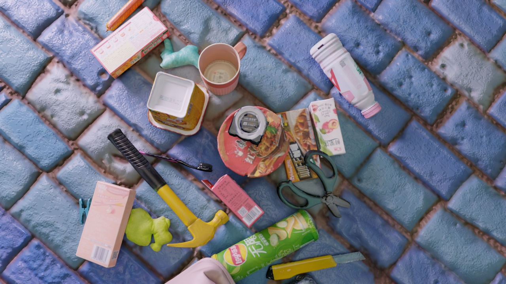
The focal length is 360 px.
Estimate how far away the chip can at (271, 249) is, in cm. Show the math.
Opposite edges: (224, 267), (314, 221)
Physical size across the view ≈ 20.6 cm
Size in pixels = √((314 − 224)² + (267 − 221)²) = 101 px
Depth = focal length × physical size ÷ size in pixels = 360 × 20.6 ÷ 101 = 73.4 cm
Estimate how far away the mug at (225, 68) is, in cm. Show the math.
Opposite edges: (221, 43), (221, 95)
Physical size across the view ≈ 10.9 cm
Size in pixels = 95 − 43 = 52 px
Depth = focal length × physical size ÷ size in pixels = 360 × 10.9 ÷ 52 = 75.5 cm
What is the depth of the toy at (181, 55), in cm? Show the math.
Opposite edges: (160, 55), (199, 55)
Physical size across the view ≈ 8.5 cm
Size in pixels = 199 − 160 = 39 px
Depth = focal length × physical size ÷ size in pixels = 360 × 8.5 ÷ 39 = 78.5 cm
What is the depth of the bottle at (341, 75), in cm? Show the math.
Opposite edges: (320, 40), (375, 114)
Physical size across the view ≈ 20.1 cm
Size in pixels = √((375 − 320)² + (114 − 40)²) = 92 px
Depth = focal length × physical size ÷ size in pixels = 360 × 20.1 ÷ 92 = 78.7 cm
